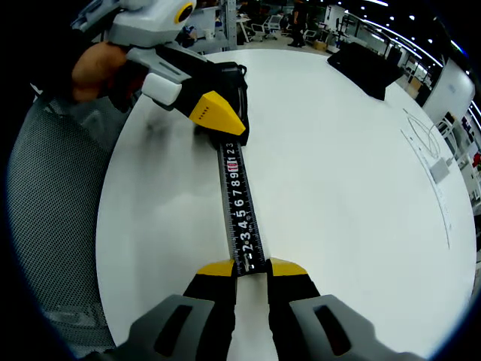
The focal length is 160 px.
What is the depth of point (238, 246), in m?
0.114
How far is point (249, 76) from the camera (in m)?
0.276
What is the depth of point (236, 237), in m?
0.117
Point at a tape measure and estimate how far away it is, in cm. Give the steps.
Pixel: (241, 223)
Opposite edges: (224, 211), (252, 205)
Span in the image = sqrt((252 - 224)^2 + (211 - 205)^2) = 29 px
Real span ≈ 2.4 cm
Depth = focal length * real span / span in the image = 160 * 2.4 / 29 = 13.2 cm
